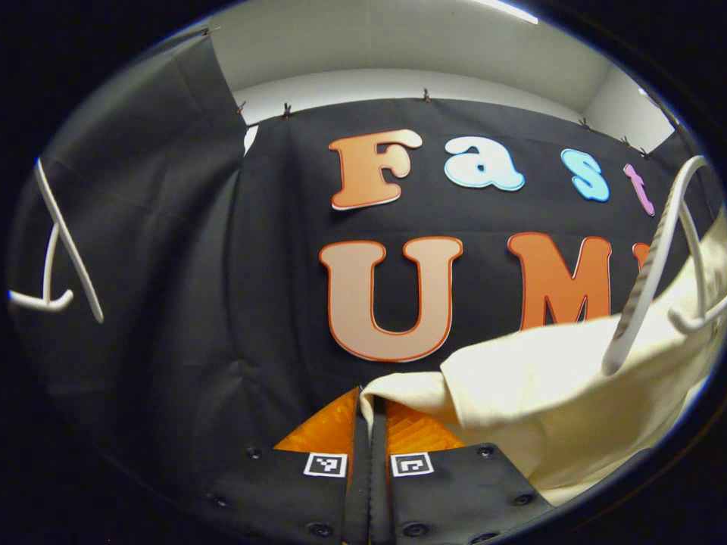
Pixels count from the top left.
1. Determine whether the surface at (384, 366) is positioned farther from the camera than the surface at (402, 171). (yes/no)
no
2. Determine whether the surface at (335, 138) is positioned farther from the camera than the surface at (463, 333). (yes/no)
yes
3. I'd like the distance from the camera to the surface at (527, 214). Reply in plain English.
Its depth is about 52.4cm.
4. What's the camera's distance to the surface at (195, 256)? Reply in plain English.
Roughly 52.8cm.
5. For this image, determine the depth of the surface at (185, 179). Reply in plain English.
Roughly 47.4cm.
